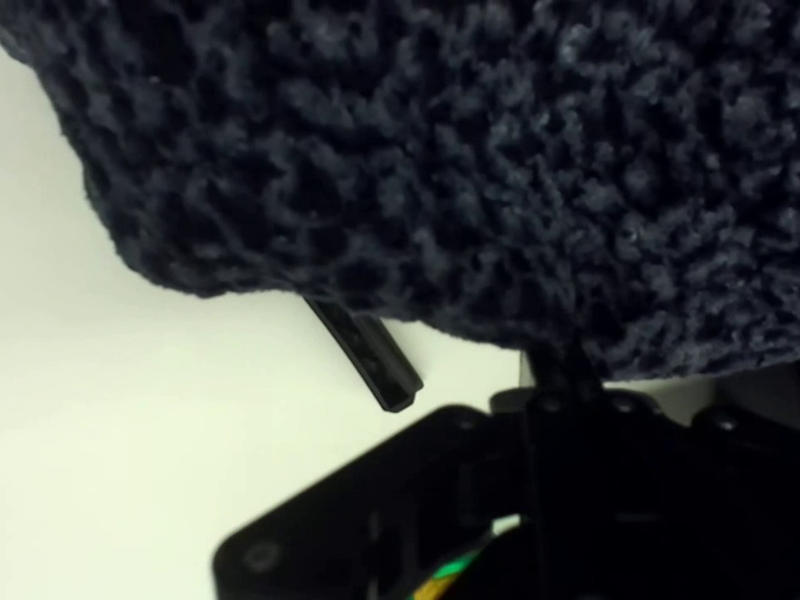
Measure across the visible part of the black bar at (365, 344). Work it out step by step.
Real size ~ 2.1 cm
Edge pixels: (347, 358), (387, 330)
Apparent size = sqrt((387 - 347)**2 + (358 - 330)**2) = 49 px
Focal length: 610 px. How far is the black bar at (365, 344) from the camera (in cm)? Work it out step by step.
Distance = focal length * real size / apparent size = 610 * 2.1 / 49 = 26.1 cm
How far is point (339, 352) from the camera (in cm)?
26.4
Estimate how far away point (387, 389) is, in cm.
25.1
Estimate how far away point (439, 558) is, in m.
0.116
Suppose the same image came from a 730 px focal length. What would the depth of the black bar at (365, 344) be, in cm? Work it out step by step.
Distance = focal length * real size / apparent size = 730 * 2.1 / 49 = 31.3 cm
